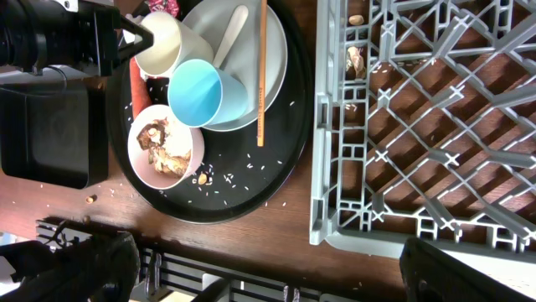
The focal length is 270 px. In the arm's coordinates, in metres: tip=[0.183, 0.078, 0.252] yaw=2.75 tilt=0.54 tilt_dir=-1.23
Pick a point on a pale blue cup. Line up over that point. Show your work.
Pale blue cup: pixel (207, 96)
Where the gripper would land: (344, 173)
Offset right in the image ~ -0.174 m
Offset up in the image ~ 0.096 m
Image right, in the arm's axes = (cos(yaw), sin(yaw)) = (cos(2.75), sin(2.75)) = (-0.924, 0.382)
Image up, in the arm's axes = (-sin(yaw), cos(yaw)) = (-0.382, -0.924)
Move = offset right * image right + offset up * image up = -0.174 * (-0.924, 0.382) + 0.096 * (-0.382, -0.924) = (0.124, -0.155) m
New position = tip + move = (0.183, 0.078) + (0.124, -0.155) = (0.307, -0.077) m
Distance to move = sqrt(0.124**2 + (-0.155)**2) = 0.198 m
Lined up before the move (within 0.02 m)? 0.198 >= 0.02, so no
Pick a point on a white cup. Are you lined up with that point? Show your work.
White cup: pixel (188, 43)
Where the gripper would land: (344, 173)
Offset right in the image ~ -0.182 m
Offset up in the image ~ 0.158 m
Image right, in the arm's axes = (cos(yaw), sin(yaw)) = (cos(2.75), sin(2.75)) = (-0.924, 0.382)
Image up, in the arm's axes = (-sin(yaw), cos(yaw)) = (-0.382, -0.924)
Move = offset right * image right + offset up * image up = -0.182 * (-0.924, 0.382) + 0.158 * (-0.382, -0.924) = (0.108, -0.216) m
New position = tip + move = (0.183, 0.078) + (0.108, -0.216) = (0.291, -0.138) m
Distance to move = sqrt(0.108**2 + (-0.216)**2) = 0.241 m
Lined up (within 0.02 m)? 0.241 >= 0.02, so no
